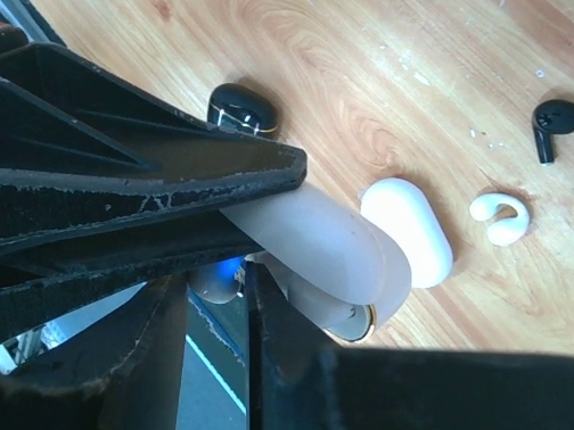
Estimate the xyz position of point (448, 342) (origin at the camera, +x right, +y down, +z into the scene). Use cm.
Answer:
(10.1, 8.2, 32.5)

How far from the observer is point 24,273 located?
9.6 centimetres

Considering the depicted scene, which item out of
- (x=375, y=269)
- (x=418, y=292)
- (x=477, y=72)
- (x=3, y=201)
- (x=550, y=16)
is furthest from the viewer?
(x=418, y=292)

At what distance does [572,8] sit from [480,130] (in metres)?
0.064

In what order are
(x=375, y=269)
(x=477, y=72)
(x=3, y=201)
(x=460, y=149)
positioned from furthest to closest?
(x=460, y=149) → (x=477, y=72) → (x=375, y=269) → (x=3, y=201)

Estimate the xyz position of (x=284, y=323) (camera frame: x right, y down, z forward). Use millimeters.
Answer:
(-1, 21, 93)

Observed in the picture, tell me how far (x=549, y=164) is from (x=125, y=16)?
0.315 m

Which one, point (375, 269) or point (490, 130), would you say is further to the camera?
point (490, 130)

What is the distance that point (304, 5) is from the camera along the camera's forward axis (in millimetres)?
284

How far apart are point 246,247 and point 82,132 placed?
1.86 inches

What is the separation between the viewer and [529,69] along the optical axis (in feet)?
0.769

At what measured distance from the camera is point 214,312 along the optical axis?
47.3 centimetres

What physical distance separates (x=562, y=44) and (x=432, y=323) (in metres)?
0.178

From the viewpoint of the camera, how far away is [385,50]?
268mm

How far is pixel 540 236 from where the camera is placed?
0.262m

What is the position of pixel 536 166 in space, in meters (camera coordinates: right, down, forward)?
(0.119, -0.023, 0.250)

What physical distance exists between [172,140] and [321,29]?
0.192 meters

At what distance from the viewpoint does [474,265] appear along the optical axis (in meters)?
0.291

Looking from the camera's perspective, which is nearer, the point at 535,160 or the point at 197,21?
the point at 535,160

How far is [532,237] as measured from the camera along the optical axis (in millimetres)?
265

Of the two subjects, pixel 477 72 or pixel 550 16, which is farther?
pixel 477 72

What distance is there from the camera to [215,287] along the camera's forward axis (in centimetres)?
13.9

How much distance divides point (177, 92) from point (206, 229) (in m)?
0.286
